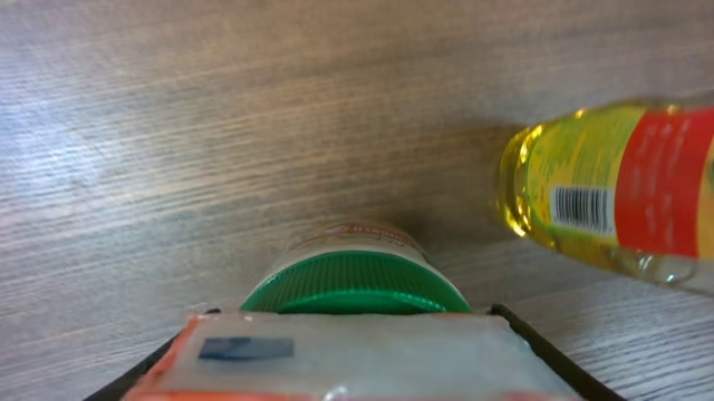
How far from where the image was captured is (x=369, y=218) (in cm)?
18.4

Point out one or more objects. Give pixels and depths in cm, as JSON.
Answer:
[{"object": "green cap", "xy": [355, 284], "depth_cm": 8.2}]

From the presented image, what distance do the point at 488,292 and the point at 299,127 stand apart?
0.432 feet

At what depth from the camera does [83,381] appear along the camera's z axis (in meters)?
0.18

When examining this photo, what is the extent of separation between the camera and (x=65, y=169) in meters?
0.17

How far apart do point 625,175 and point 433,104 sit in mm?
94

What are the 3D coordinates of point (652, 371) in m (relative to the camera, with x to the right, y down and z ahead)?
(0.172, 0.099, 0.209)

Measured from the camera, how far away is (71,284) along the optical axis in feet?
0.56

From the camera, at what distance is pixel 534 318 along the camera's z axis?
0.20 m

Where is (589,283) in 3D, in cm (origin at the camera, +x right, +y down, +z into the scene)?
(13.0, 4.6, 20.0)

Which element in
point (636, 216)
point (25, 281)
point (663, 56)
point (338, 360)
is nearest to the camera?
point (338, 360)

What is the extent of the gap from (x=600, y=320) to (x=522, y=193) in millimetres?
101

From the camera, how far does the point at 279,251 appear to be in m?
0.18

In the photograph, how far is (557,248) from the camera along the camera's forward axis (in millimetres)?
160

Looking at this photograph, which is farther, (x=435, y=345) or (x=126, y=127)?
(x=126, y=127)

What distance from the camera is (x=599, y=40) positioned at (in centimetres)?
19.1

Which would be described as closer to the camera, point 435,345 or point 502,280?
point 435,345

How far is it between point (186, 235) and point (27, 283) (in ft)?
0.25
